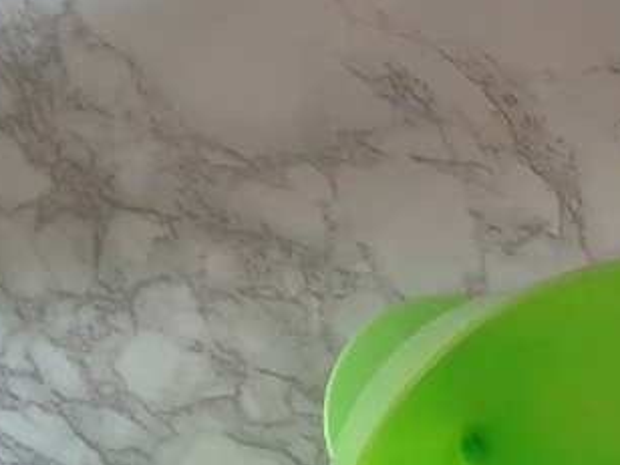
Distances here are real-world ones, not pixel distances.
[INFO] range point (294, 117) to point (453, 19): 6.9cm
[INFO] camera depth of point (498, 288): 27.0cm
[INFO] point (514, 97) distance to camera: 28.4cm
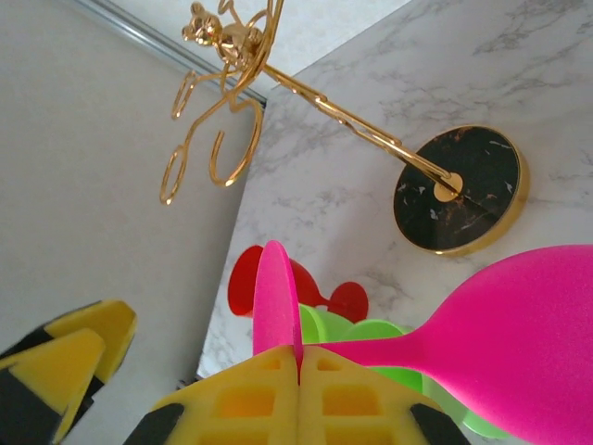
[INFO] range point (37, 277) to point (77, 253): 7.8cm
[INFO] camera depth of point (77, 253): 71.9cm
[INFO] point (401, 365) distance to camera: 12.3cm
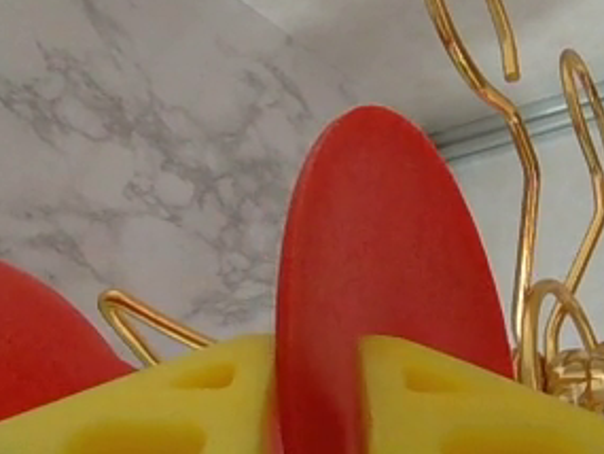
[INFO] range point (482, 54) to point (240, 300): 35.3cm
[INFO] camera depth of point (22, 22): 47.3cm
[INFO] point (482, 54) distance to camera: 77.4cm
